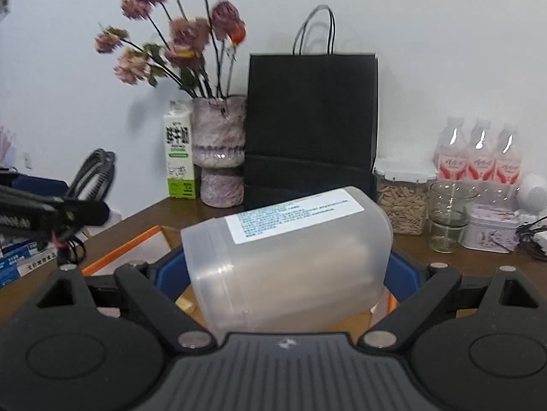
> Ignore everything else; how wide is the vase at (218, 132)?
11.5cm
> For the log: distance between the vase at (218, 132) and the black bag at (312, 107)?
20.4cm
